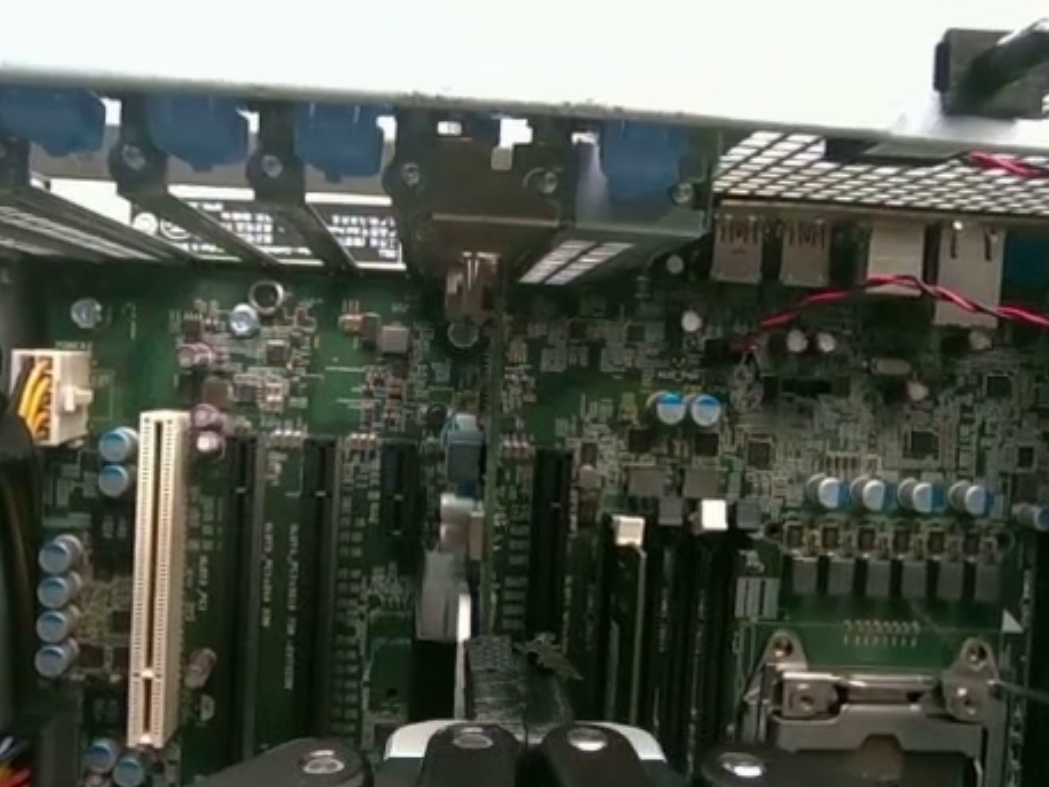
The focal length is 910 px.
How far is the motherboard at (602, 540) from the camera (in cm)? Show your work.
Physical size ≈ 27.3 cm
Opposite edges: (46, 533), (1035, 546)
Size in pixels = √((1035 - 46)² + (546 - 533)²) = 989 px
Distance from the camera = focal length × physical size / size in pixels = 910 × 27.3 / 989 = 25.1 cm
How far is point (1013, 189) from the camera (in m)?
0.182
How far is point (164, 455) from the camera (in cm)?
22.9
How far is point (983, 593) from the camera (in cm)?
24.6
